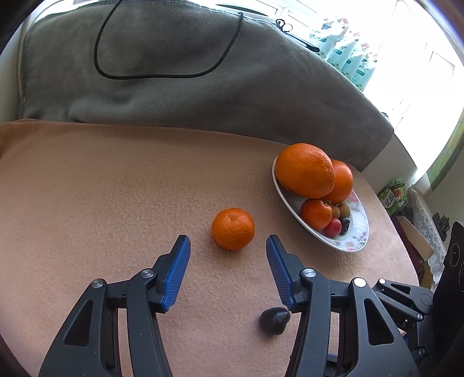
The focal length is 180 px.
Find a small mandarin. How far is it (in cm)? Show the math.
Position in the image: (233, 228)
Opposite edges: (210, 229), (255, 229)
Span in pixels = 255 - 210 = 45 px
True span ~ 3.7 cm
Depth = focal length * true span / span in pixels = 180 * 3.7 / 45 = 14.8 cm
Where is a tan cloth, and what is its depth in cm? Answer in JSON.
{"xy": [101, 188], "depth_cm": 14.6}
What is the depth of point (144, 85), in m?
0.17
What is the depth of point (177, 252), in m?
0.10
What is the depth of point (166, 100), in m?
0.19
